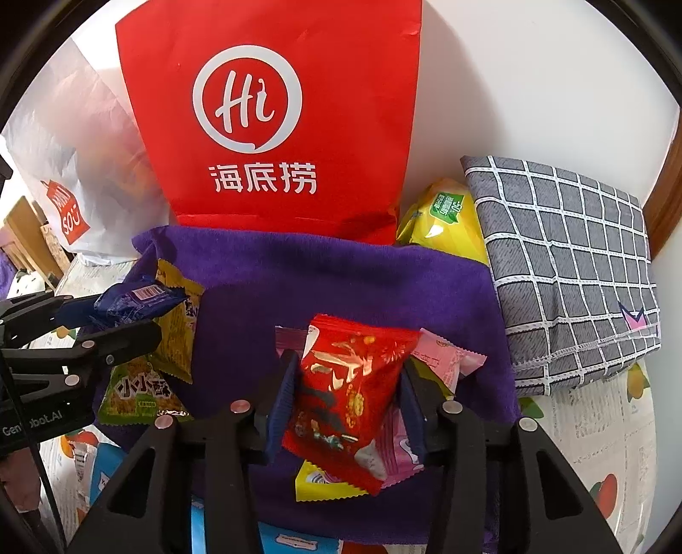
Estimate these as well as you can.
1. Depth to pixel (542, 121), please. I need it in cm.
18.5
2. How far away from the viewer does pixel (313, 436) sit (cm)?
9.3
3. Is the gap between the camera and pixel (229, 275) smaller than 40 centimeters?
Yes.
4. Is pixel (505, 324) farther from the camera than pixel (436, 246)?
No.
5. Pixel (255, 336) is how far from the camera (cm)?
19.7
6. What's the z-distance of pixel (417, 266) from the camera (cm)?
21.1
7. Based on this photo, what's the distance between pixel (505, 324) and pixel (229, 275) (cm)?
24.1
